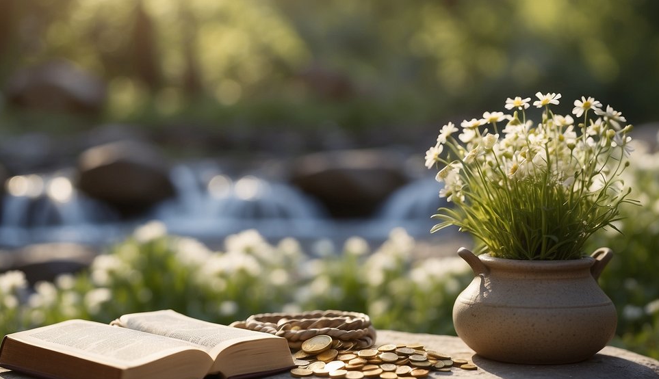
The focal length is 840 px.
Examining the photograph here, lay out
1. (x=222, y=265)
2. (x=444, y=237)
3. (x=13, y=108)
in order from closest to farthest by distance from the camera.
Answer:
(x=222, y=265)
(x=444, y=237)
(x=13, y=108)

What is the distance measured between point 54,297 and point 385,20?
33305 mm

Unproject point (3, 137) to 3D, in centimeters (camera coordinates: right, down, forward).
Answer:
(-653, -104, 1661)

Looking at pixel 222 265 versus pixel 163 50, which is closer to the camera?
pixel 222 265

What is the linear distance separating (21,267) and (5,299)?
114 inches

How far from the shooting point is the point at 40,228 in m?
12.2

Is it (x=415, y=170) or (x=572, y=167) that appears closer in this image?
(x=572, y=167)

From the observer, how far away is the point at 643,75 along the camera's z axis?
2006 centimetres

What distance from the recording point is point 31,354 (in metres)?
2.79

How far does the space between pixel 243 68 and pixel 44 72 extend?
11195 millimetres

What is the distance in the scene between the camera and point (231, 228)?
12.1 m

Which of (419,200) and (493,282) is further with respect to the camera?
(419,200)

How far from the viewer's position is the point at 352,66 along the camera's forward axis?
2863cm

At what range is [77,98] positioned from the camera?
19738mm

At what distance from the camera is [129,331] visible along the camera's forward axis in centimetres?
286

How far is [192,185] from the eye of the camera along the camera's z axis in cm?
1372

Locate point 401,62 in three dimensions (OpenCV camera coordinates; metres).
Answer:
(2.69, -4.77, 32.15)

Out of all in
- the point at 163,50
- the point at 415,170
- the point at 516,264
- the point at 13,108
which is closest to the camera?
the point at 516,264

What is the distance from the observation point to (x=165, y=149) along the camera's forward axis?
17.2 metres

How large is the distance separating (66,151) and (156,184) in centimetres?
337

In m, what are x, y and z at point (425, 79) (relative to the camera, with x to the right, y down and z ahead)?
(3.14, -3.58, 27.93)

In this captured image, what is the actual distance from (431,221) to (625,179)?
6291 mm

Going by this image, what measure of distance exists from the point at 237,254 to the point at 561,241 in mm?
3019
